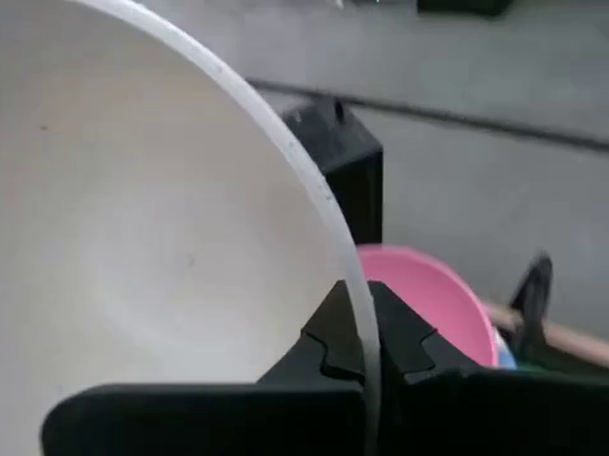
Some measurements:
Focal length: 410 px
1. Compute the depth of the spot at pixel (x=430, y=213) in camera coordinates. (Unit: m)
approx. 1.392 meters
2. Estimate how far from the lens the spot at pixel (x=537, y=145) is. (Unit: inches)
approx. 59.8 inches
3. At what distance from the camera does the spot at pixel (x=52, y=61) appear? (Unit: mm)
approx. 111 millimeters
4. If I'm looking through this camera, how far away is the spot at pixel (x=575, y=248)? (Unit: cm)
approx. 122.7 centimeters
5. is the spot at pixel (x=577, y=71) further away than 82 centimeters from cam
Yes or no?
yes
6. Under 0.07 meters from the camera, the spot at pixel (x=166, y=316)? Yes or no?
no
